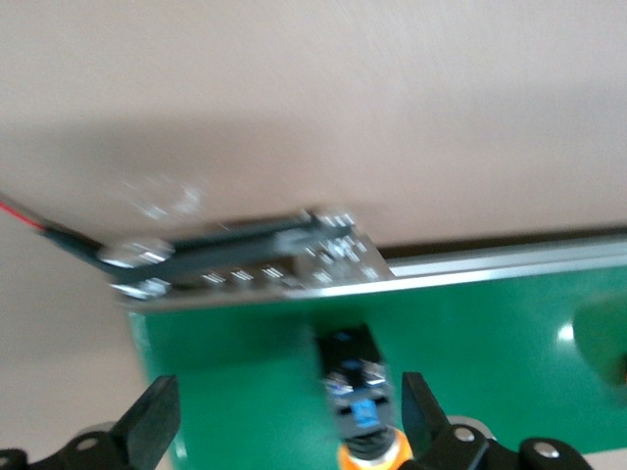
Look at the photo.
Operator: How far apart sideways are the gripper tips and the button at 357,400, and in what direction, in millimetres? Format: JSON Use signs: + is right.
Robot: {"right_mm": 29}
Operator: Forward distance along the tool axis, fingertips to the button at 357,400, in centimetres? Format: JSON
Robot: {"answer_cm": 1.0}
